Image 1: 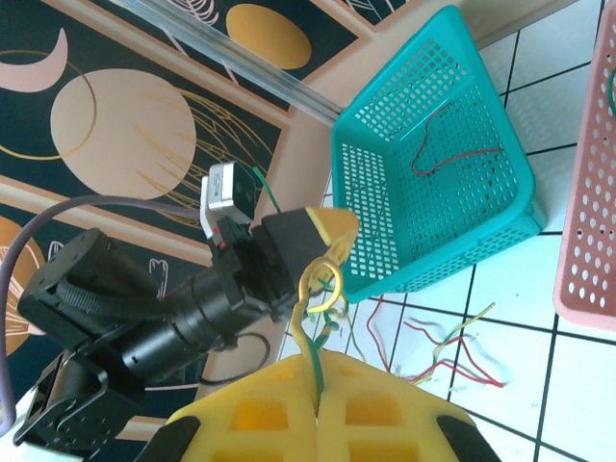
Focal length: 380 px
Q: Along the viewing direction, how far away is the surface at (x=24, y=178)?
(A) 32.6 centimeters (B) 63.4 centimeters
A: (B)
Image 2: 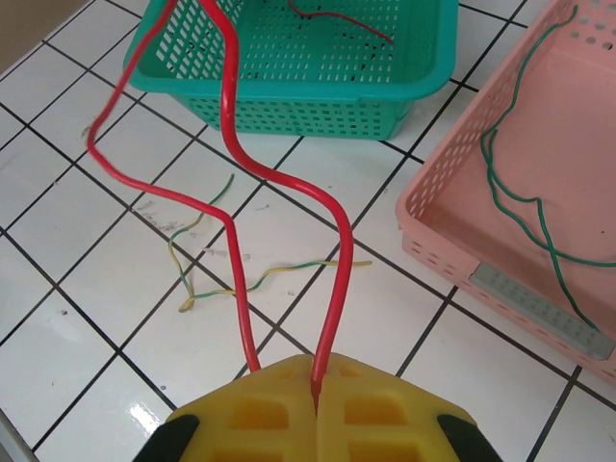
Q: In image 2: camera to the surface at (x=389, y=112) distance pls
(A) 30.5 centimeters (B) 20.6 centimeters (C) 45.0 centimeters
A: (A)
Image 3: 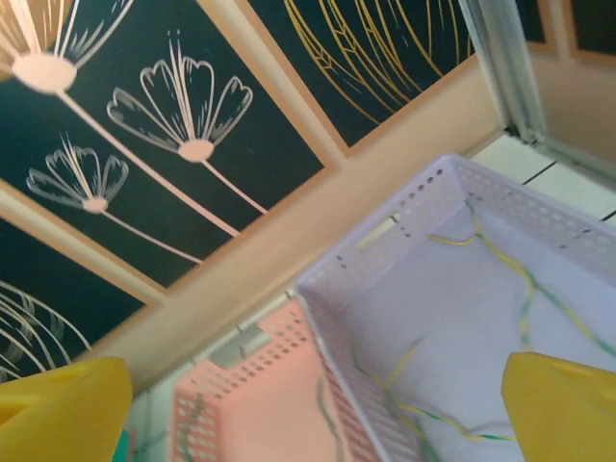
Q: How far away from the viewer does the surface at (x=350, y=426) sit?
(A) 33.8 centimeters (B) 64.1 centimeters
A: (A)
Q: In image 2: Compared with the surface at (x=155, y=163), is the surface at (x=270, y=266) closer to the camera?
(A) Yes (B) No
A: (A)
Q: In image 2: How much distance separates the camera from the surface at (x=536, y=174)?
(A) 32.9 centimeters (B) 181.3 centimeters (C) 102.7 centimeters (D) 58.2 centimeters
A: (A)
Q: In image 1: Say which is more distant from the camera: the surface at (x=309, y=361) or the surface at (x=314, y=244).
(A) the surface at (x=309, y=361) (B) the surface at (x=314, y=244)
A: (B)
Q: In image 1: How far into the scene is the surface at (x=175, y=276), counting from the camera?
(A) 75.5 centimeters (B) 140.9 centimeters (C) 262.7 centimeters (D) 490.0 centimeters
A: (A)
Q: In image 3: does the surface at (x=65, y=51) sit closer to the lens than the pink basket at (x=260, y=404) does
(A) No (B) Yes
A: (B)
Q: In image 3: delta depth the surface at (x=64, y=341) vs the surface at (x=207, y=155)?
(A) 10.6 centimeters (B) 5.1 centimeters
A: (A)
